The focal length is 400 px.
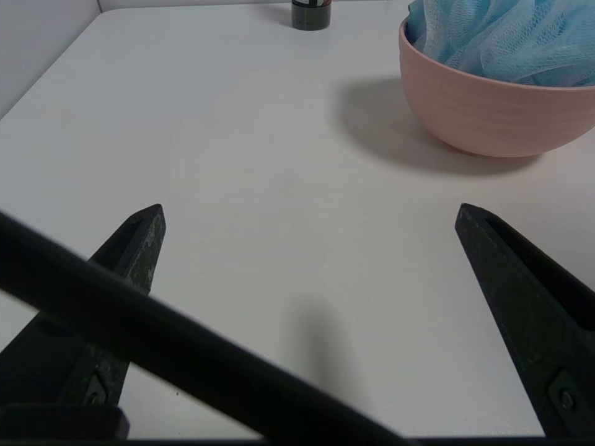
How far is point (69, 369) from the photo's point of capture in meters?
0.06

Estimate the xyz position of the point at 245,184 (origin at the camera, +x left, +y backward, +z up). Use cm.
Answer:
(3.6, -27.2, 2.6)

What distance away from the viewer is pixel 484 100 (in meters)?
0.23

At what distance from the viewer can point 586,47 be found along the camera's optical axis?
213mm

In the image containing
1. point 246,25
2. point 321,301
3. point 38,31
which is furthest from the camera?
point 246,25

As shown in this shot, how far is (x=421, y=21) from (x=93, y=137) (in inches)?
10.28

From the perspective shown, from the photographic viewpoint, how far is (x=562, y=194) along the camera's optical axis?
0.27m

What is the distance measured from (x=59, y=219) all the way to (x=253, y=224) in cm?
12.6

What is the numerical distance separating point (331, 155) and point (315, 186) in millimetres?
38

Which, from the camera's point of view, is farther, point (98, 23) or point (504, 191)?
point (98, 23)

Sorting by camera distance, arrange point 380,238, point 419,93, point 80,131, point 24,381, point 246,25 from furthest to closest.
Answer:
point 246,25 → point 80,131 → point 419,93 → point 380,238 → point 24,381

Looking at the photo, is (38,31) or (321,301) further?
(38,31)

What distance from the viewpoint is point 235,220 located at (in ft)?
0.81

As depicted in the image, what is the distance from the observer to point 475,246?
114 millimetres

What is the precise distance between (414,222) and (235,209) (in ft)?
0.36

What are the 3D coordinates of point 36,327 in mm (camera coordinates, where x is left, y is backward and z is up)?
(47, -70, -19)

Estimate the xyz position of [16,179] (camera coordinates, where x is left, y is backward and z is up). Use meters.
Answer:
(0.203, -0.277, 0.032)

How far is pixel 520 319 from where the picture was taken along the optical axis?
0.304 feet

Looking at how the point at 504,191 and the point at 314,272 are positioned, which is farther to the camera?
the point at 504,191

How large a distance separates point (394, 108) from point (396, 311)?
20.2 cm

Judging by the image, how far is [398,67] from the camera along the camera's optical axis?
1.308ft

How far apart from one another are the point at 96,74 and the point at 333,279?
13.50 inches

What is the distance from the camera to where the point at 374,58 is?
418 millimetres
